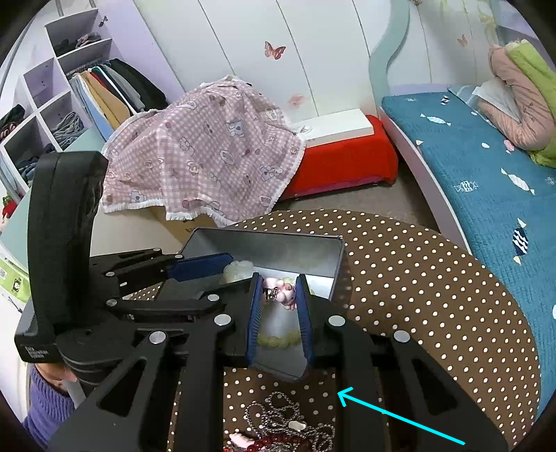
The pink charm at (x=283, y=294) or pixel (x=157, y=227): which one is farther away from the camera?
Pixel (x=157, y=227).
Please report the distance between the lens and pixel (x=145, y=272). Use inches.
5.1 inches.
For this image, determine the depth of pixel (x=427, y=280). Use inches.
5.9 inches.
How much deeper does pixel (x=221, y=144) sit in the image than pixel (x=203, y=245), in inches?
24.7 inches.
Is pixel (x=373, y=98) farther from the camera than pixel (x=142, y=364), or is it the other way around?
Pixel (x=373, y=98).
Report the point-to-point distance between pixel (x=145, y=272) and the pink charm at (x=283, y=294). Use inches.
3.9 inches.
